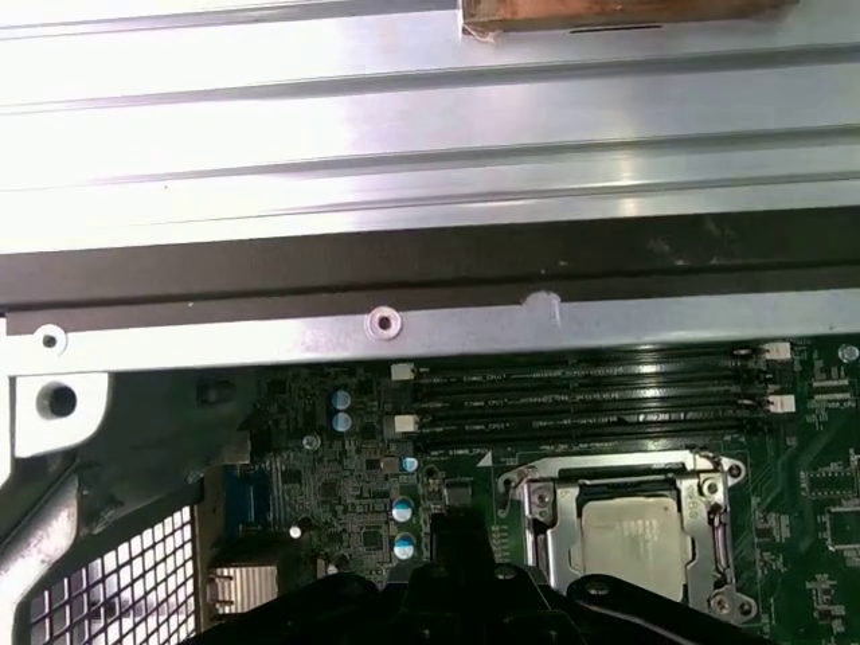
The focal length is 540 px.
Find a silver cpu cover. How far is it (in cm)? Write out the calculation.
Pixel: (640, 518)
Edge pixels: (526, 546), (730, 534)
Apparent size = sqrt((730 - 526)**2 + (546 - 534)**2) = 204 px
Actual size ~ 8.3 cm
Distance from the camera = focal length * actual size / apparent size = 540 * 8.3 / 204 = 22.0 cm
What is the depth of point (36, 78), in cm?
25.5
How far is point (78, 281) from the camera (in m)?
0.08
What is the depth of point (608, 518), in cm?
21.2
